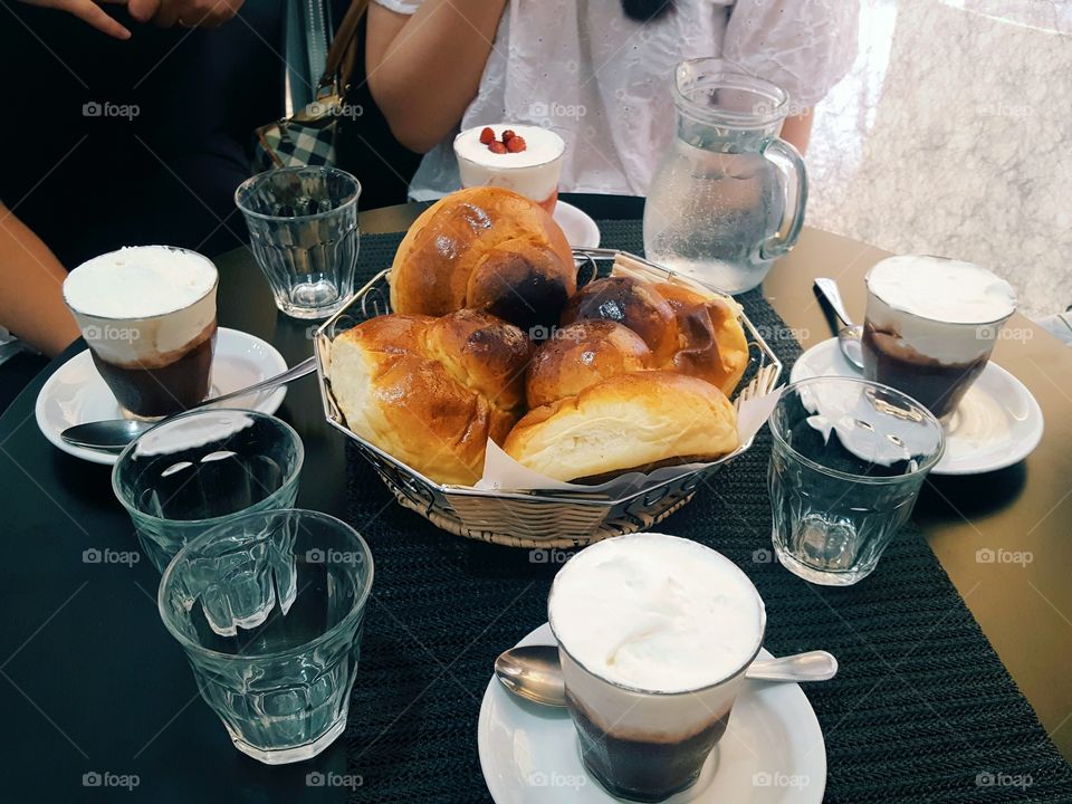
3D dist the clear drinking glass at (273, 625) to the surface at (317, 465):
120 mm.
the surface at (590, 507) ↔ the white saucer at (99, 401) distance:
306 mm.
camera-to-clear drinking glass at (273, 625) distance:
617 mm.
the white saucer at (99, 401) depth from viewpoint:
754 mm.
camera depth of the golden brioche bun at (625, 427):
613 mm.
spatial distance the glass water pitcher at (725, 181) to the glass of coffee with whipped cream at (149, 324):
354 mm.
